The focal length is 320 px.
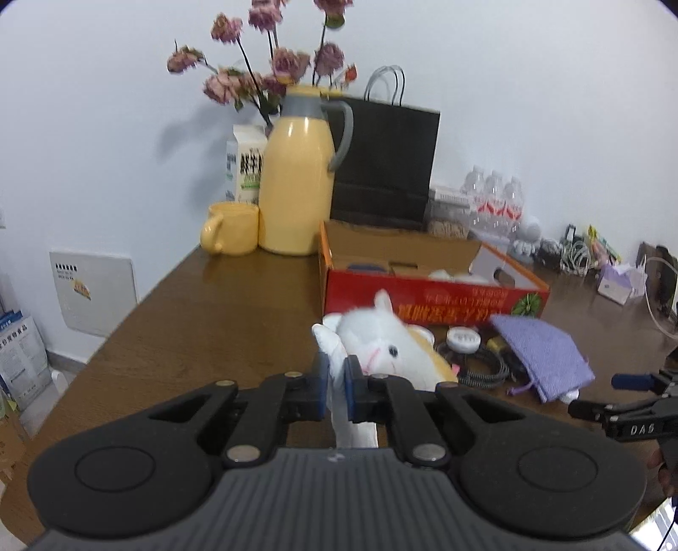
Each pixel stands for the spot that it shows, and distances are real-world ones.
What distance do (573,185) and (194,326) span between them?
109.4 cm

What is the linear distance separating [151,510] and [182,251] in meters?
0.917

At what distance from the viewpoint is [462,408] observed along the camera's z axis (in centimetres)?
7.6

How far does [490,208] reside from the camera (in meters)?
0.763

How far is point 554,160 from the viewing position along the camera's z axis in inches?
29.55

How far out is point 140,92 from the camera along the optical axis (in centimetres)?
64.4

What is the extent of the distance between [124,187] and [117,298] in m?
0.380

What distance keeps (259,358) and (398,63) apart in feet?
2.501

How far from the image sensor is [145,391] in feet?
0.758

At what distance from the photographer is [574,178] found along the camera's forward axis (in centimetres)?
77.0

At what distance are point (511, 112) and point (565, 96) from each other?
244 millimetres

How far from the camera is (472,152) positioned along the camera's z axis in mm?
752

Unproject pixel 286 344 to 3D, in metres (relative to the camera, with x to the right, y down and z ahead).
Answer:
(-0.055, 0.065, 0.332)

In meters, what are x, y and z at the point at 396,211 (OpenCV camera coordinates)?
(0.135, -0.164, 0.702)

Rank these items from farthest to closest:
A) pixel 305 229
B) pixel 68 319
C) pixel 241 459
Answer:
pixel 68 319, pixel 305 229, pixel 241 459

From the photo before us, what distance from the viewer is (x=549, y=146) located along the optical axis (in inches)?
28.91

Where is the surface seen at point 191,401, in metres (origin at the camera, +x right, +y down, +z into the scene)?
(-0.042, 0.034, 0.080)

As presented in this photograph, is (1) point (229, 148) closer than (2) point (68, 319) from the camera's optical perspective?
Yes

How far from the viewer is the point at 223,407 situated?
0.257 ft

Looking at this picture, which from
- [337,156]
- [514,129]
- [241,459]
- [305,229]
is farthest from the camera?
[514,129]

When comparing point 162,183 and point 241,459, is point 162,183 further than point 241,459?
Yes

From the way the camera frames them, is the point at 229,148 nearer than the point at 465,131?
Yes

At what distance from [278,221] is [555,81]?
929mm
